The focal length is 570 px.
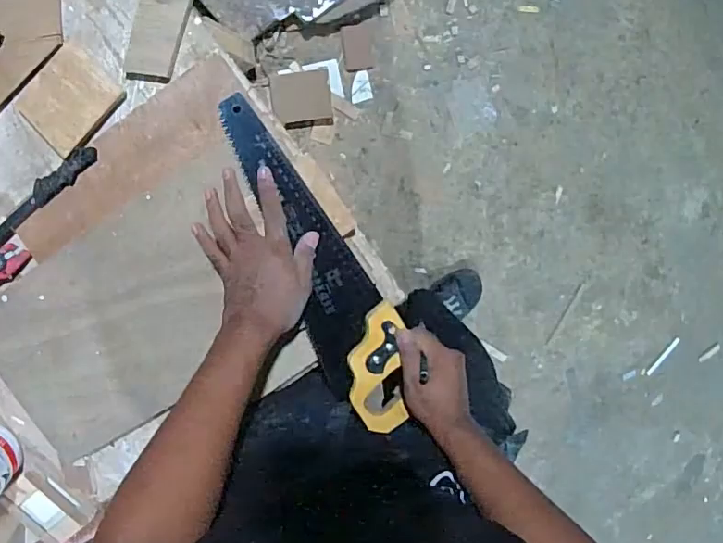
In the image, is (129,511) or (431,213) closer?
(129,511)

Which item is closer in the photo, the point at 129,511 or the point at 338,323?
the point at 129,511

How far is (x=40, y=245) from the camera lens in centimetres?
58.8

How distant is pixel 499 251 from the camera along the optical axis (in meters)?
1.42

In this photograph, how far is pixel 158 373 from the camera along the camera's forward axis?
62.7cm

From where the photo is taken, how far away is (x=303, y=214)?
1.949 feet

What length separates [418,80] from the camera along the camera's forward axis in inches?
50.94

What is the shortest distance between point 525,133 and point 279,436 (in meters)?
1.06

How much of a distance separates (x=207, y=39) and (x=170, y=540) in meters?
0.50

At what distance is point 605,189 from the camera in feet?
4.68

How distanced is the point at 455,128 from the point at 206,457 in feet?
3.54

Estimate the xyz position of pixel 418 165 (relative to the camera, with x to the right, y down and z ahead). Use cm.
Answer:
(13.8, -25.2, 135.3)

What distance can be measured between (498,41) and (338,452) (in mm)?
1114

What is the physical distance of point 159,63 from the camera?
556mm

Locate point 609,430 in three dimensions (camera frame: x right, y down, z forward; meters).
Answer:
(0.797, 0.501, 1.646)

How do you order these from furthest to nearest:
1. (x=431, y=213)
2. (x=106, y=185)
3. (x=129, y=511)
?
(x=431, y=213)
(x=106, y=185)
(x=129, y=511)

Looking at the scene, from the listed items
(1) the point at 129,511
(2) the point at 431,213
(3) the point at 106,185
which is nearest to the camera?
(1) the point at 129,511

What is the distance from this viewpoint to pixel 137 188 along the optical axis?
23.12 inches

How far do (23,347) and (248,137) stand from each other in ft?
1.21

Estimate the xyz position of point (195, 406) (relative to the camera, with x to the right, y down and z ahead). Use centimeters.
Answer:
(-14.2, 11.9, 47.2)

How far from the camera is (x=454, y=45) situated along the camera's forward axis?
127.4cm

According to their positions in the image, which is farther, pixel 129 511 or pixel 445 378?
pixel 445 378

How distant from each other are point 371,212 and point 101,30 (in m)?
0.92
